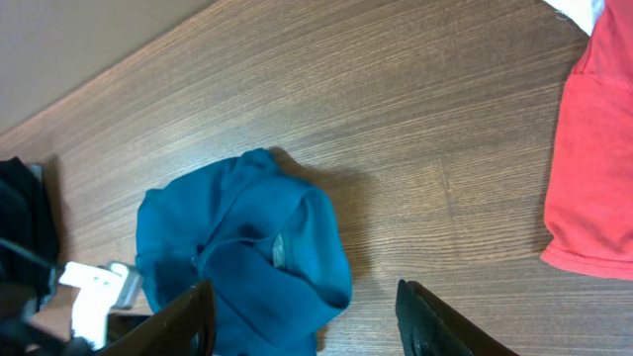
Prompt: Does reaching the blue fabric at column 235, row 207 mean moving the hand left or right?
Response: left

Prompt: If the gripper moves 0.1 m in the direction it points, is it still short of the blue fabric, or not? (yes/no)
Response: yes

Prompt: the depth at the red cloth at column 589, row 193? A rough figure will do.
Response: 0.25 m

Prompt: Can you confirm the red cloth lies to the right of the end effector? (yes/no)
Response: yes

